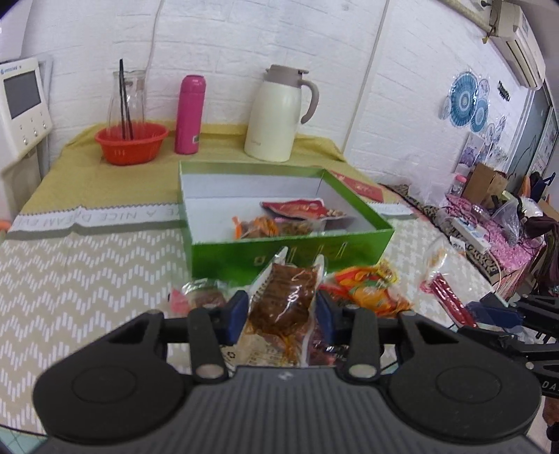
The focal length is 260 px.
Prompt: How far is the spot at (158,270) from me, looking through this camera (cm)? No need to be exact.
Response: About 28 cm.

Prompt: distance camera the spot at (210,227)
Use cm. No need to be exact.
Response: About 37 cm.

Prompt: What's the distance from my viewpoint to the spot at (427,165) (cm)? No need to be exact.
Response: About 113 cm.

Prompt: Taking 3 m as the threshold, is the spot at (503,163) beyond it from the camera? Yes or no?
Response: No.

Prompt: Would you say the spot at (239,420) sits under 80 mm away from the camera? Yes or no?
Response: Yes.

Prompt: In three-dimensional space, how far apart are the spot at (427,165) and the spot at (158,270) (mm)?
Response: About 1260 mm.

